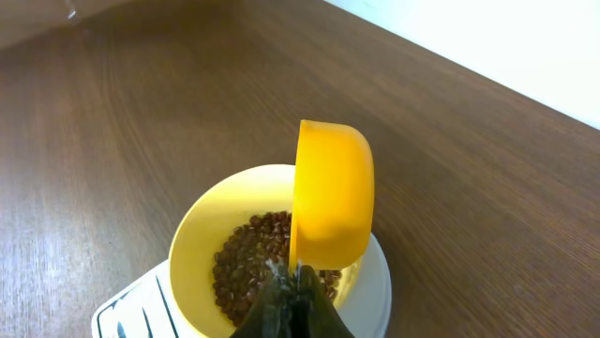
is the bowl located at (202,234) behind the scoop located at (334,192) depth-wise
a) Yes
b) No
a
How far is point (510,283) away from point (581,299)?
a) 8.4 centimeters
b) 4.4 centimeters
b
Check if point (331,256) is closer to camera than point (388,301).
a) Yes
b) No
a
